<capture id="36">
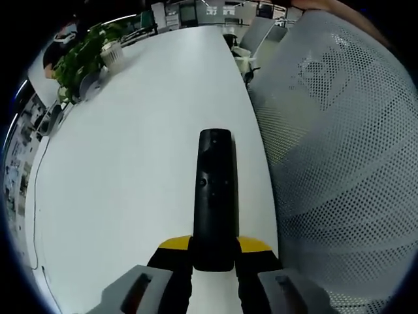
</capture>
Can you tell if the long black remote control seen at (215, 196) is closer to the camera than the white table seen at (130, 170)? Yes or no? yes
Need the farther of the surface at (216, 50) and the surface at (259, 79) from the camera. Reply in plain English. Given the surface at (216, 50) and the surface at (259, 79), the farther one from the lens is the surface at (216, 50).
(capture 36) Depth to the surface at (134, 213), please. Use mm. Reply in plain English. The surface at (134, 213) sits 134 mm from the camera.
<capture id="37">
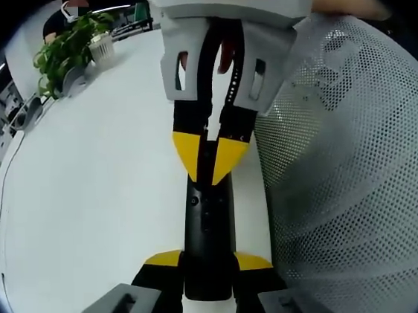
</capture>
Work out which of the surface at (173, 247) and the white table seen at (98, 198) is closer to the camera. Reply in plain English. Between the surface at (173, 247) and the white table seen at (98, 198), the one more in the foreground is the surface at (173, 247).
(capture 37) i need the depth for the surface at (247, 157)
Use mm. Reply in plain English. The estimated depth of the surface at (247, 157) from the camera is 173 mm.
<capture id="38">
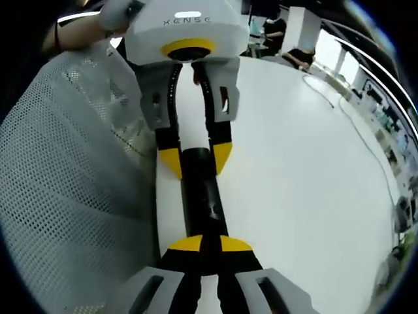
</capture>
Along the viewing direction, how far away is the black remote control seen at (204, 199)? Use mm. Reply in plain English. The estimated depth of the black remote control seen at (204, 199) from the camera is 141 mm.
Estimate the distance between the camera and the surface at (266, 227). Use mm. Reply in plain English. The surface at (266, 227) sits 142 mm from the camera.
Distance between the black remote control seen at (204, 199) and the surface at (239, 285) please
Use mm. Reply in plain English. From the black remote control seen at (204, 199) to the surface at (239, 285) it is 103 mm.
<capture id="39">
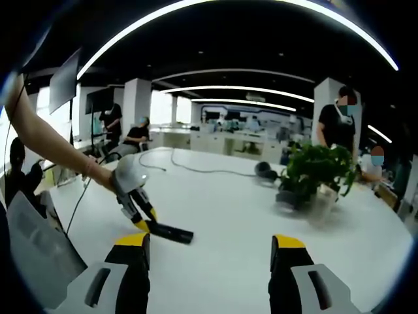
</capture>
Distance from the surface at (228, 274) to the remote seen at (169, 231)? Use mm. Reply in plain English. As the crow flies, the remote seen at (169, 231) to the surface at (228, 274) is 183 mm.
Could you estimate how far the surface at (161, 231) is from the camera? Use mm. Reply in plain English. The surface at (161, 231) is at a depth of 320 mm.
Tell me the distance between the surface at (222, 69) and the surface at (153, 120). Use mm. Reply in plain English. The actual distance between the surface at (222, 69) and the surface at (153, 120) is close to 2831 mm.
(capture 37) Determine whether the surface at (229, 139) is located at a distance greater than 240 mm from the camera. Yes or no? no
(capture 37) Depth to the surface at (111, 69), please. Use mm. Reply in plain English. Seen from the camera, the surface at (111, 69) lies at a depth of 396 mm.
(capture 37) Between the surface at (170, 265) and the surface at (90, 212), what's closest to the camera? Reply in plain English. Of the surface at (170, 265) and the surface at (90, 212), the one in front from the camera's view is the surface at (170, 265).
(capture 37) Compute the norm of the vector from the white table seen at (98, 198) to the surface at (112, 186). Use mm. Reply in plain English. The estimated distance from the surface at (112, 186) to the white table seen at (98, 198) is 24 mm.
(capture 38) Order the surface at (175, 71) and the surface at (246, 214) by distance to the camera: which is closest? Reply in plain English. Of the surface at (175, 71) and the surface at (246, 214), the one in front from the camera's view is the surface at (175, 71).
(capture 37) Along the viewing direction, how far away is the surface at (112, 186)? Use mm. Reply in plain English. In camera coordinates, the surface at (112, 186) has a depth of 153 mm.
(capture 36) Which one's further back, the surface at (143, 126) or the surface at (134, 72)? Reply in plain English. Checking the surface at (143, 126) against the surface at (134, 72), the farther from the camera turns out to be the surface at (134, 72).
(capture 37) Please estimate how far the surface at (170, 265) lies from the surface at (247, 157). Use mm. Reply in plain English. distance from the surface at (170, 265) to the surface at (247, 157) is roughly 135 mm
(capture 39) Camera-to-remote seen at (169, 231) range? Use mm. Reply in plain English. Measured from the camera, the remote seen at (169, 231) is 323 mm away.
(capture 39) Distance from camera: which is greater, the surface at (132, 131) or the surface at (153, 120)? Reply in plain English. Seen from the camera, of the surface at (132, 131) and the surface at (153, 120) the further one is the surface at (153, 120).
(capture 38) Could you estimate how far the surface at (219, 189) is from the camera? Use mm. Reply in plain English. The distance from the camera to the surface at (219, 189) is 167 mm.
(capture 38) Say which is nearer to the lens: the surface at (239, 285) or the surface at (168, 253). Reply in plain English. Measured from the camera, the closer of the surface at (239, 285) and the surface at (168, 253) is the surface at (239, 285).
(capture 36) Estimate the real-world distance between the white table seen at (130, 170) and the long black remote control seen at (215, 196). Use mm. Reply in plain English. The actual distance between the white table seen at (130, 170) and the long black remote control seen at (215, 196) is close to 118 mm.
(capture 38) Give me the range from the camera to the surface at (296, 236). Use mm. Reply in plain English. Judging by eye, the surface at (296, 236) is 135 mm from the camera.
